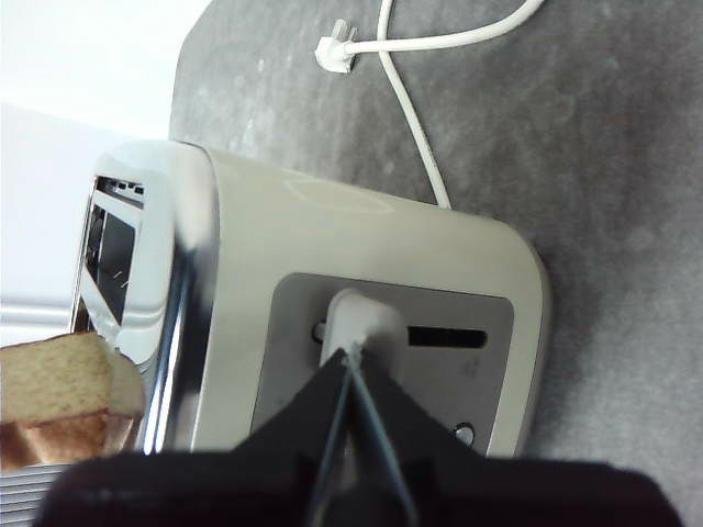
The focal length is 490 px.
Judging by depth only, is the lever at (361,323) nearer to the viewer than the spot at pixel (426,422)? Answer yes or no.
No

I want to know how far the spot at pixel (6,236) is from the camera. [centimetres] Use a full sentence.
The spot at pixel (6,236) is at a depth of 90.7 centimetres.

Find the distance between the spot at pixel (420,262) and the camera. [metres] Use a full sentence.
Along the camera's viewing axis, the spot at pixel (420,262) is 0.185 metres out.

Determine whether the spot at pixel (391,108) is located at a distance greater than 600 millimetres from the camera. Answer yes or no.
No

